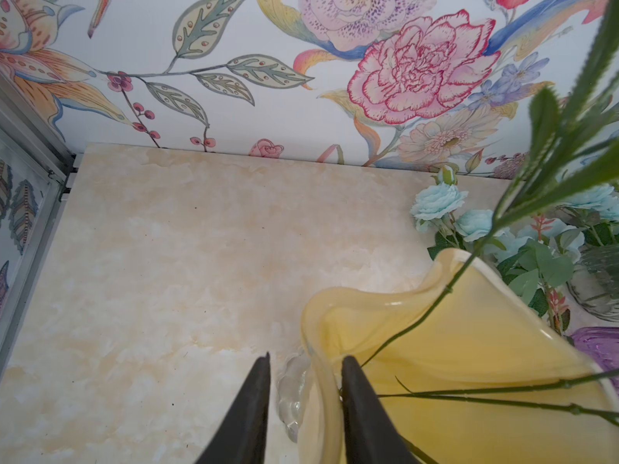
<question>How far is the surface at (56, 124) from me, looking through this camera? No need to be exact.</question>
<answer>About 12 inches</answer>
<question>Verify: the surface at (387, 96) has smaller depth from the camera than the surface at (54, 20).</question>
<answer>Nope</answer>
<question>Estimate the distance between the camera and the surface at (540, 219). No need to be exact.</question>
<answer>About 15 inches</answer>
